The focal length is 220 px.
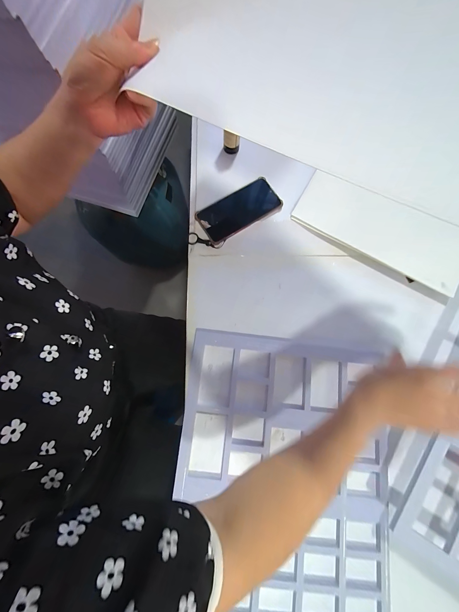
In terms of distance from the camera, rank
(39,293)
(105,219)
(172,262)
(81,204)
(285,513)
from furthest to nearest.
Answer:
(172,262) > (105,219) > (81,204) > (39,293) > (285,513)

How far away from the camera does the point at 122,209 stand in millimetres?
651

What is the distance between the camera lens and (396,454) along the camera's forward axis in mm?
390

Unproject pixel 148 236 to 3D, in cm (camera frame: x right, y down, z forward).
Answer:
(-33.2, -28.3, 91.7)

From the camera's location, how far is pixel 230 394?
392mm

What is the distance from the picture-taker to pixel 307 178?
49.0cm

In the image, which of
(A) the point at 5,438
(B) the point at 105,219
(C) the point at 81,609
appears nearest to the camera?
(C) the point at 81,609

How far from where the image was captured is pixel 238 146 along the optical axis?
0.48 metres

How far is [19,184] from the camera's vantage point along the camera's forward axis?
30.4cm

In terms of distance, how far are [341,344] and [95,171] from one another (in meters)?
0.66

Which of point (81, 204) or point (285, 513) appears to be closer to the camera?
point (285, 513)

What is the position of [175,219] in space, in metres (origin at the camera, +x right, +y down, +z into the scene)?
(-0.204, -0.326, 0.845)

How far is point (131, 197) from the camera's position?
616 millimetres

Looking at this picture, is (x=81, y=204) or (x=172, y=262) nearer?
(x=81, y=204)

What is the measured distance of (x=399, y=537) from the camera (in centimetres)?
35.7

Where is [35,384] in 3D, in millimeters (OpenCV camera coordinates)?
(-180, 73, 208)

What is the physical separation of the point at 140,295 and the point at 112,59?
3.133 feet

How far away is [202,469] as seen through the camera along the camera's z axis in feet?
1.22

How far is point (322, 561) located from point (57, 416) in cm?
45.7

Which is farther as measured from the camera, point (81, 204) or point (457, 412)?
point (81, 204)

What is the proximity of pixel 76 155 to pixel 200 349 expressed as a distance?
331 millimetres

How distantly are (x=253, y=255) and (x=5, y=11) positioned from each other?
433mm

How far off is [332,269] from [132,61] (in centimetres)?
42.3
